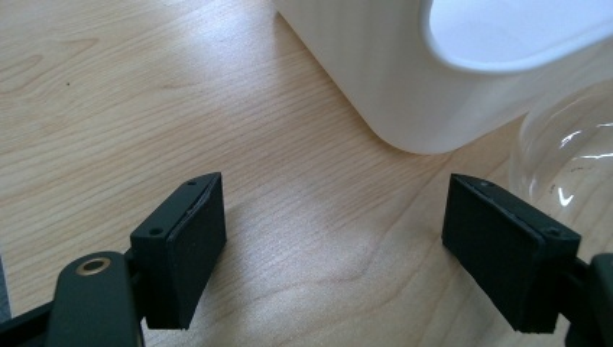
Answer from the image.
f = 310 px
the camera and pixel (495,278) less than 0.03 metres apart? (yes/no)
No
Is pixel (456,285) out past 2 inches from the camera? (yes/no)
Yes
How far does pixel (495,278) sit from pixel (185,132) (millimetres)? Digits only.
115
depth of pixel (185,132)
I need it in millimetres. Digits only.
127
